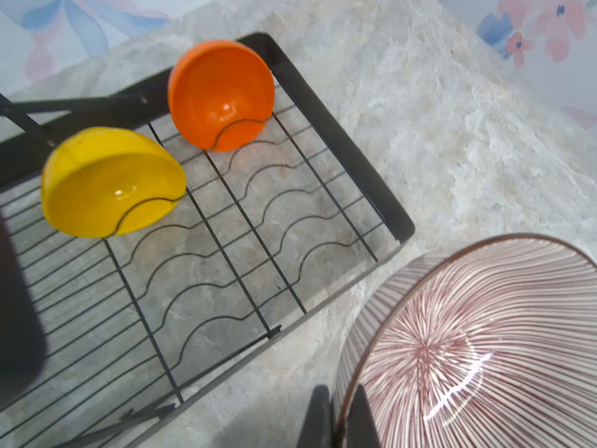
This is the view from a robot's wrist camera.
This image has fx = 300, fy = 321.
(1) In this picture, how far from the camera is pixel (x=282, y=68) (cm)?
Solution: 36.4 cm
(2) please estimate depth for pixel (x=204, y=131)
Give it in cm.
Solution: 35.3 cm
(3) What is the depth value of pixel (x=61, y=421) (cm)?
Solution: 29.6 cm
